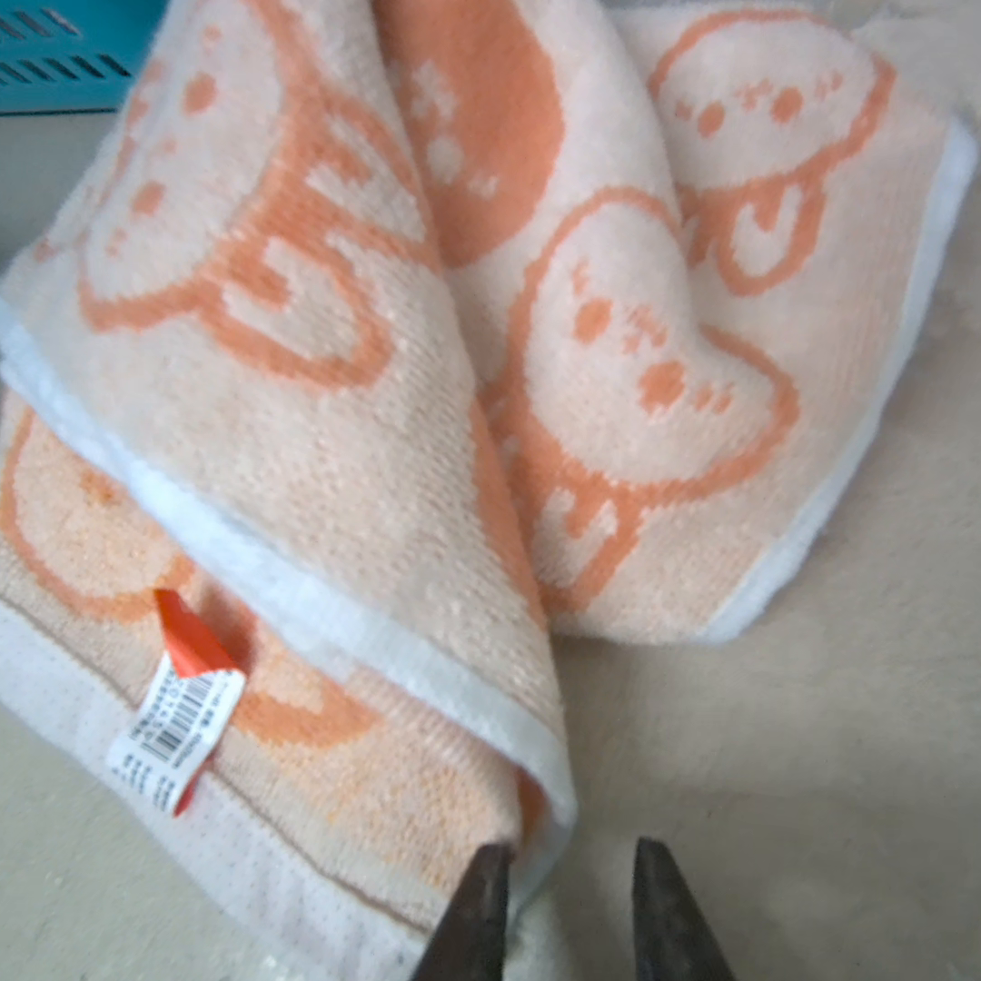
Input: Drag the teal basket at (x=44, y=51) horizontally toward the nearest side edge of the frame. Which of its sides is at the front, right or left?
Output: Left
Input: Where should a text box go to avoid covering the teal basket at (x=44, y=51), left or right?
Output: Right
